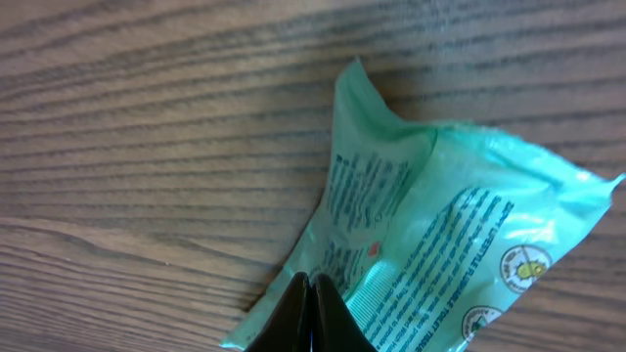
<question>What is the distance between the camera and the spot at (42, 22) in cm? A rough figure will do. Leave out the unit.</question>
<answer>13</answer>
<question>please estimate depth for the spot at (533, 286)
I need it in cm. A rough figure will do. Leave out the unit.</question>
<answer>12</answer>
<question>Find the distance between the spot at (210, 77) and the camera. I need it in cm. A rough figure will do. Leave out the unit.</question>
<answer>12</answer>
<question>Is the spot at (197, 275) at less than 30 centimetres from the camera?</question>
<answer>yes</answer>
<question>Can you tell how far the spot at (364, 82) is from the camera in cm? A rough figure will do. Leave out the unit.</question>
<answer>11</answer>
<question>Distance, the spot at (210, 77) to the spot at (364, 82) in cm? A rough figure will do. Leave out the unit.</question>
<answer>6</answer>
